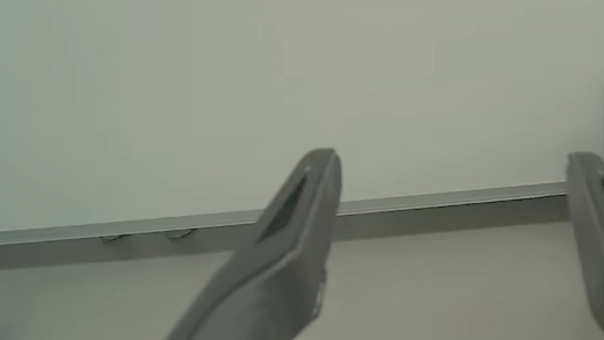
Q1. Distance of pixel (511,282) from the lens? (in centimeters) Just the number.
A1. 62.1

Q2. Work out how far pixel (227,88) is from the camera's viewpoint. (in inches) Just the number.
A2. 24.4

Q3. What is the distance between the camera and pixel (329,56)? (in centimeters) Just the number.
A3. 57.6

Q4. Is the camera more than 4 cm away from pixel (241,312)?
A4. yes

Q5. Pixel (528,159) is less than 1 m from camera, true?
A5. yes

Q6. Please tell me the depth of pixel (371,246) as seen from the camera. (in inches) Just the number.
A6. 28.3

